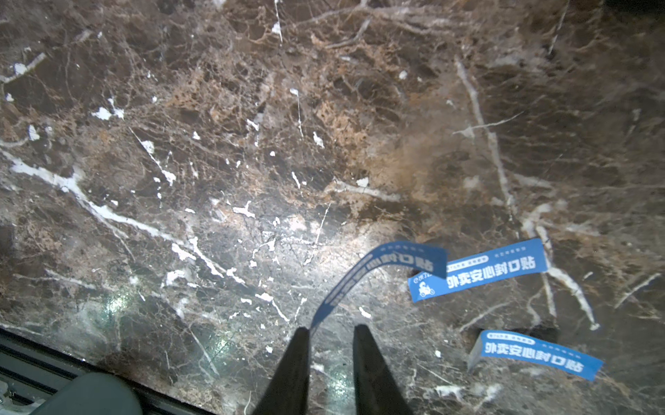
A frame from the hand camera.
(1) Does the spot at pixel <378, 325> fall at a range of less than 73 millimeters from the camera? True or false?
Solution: false
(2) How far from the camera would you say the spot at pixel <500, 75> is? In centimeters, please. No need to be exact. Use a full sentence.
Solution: From the viewpoint of this photo, the spot at pixel <500, 75> is 12 centimeters away.
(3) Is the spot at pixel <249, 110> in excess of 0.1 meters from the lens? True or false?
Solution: true
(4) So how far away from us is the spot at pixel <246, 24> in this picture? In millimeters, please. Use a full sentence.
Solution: In camera coordinates, the spot at pixel <246, 24> has a depth of 130 millimeters.
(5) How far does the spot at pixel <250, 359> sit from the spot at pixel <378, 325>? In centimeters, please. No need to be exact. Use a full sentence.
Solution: The actual distance between the spot at pixel <378, 325> and the spot at pixel <250, 359> is close to 11 centimeters.
